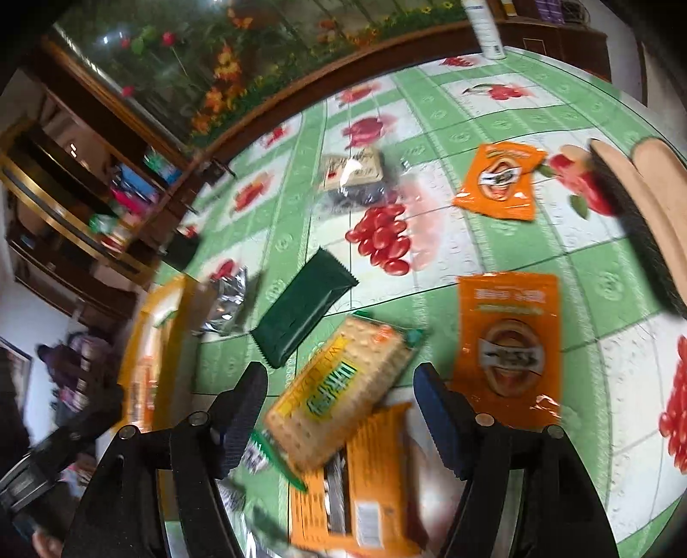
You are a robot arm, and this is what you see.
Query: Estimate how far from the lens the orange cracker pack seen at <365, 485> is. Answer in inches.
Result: That's 4.3 inches.
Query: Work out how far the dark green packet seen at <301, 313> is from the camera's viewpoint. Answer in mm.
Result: Depth: 202 millimeters.
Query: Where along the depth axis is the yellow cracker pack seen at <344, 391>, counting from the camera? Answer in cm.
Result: It's about 12.6 centimeters away.
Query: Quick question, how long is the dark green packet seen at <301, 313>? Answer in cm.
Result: 9.8 centimeters.
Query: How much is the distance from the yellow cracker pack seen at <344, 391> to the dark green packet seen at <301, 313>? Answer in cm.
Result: Around 8.9 centimeters.
